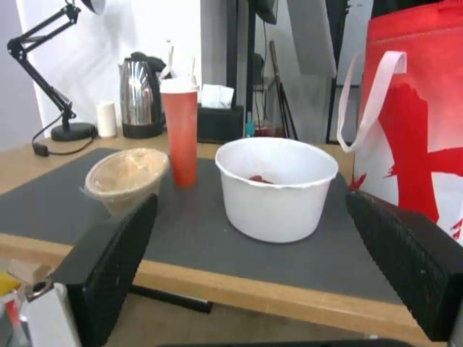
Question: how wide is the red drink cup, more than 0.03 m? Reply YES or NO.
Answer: YES.

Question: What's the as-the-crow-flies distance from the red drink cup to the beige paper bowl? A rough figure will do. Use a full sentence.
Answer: Measured point to point, the red drink cup and the beige paper bowl are 0.15 m apart.

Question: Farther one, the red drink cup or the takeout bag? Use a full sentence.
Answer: Checking the red drink cup against the takeout bag, the farther from the camera turns out to be the red drink cup.

